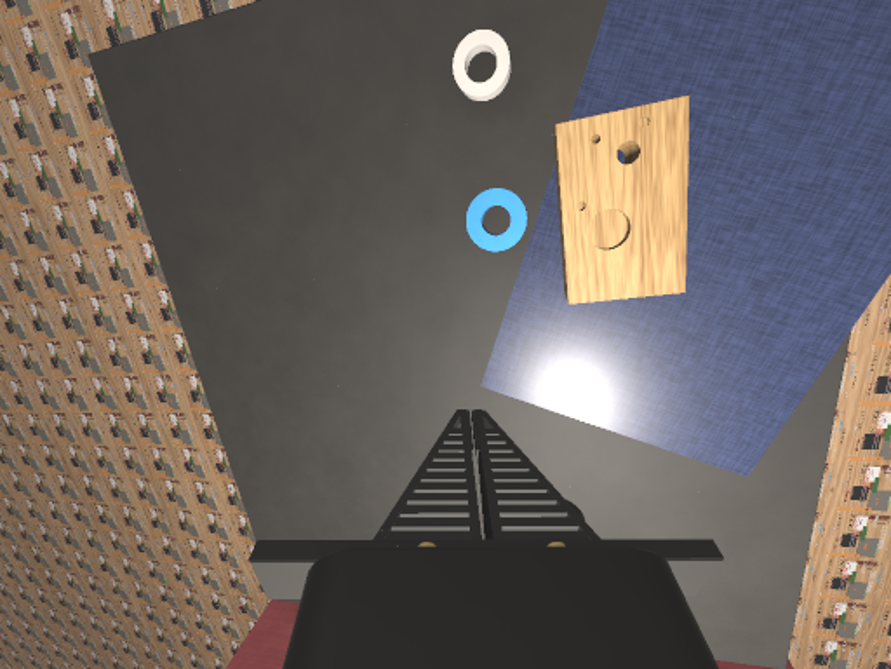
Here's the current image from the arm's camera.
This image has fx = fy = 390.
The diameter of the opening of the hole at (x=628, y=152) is 19 millimetres.
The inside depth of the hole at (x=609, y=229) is 13 millimetres.
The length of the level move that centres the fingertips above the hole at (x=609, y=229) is 107 millimetres.
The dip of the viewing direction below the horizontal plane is 67 degrees.
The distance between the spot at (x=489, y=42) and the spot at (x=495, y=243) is 188 millimetres.
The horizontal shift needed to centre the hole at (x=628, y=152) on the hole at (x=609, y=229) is 65 millimetres.
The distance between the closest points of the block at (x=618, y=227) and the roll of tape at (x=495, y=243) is 33 millimetres.
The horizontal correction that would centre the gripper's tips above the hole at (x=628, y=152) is 158 millimetres.
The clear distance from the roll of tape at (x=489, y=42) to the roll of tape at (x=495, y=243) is 87 millimetres.
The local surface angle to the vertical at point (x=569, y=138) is 90 degrees.
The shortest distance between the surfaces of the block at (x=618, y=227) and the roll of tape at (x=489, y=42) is 69 millimetres.
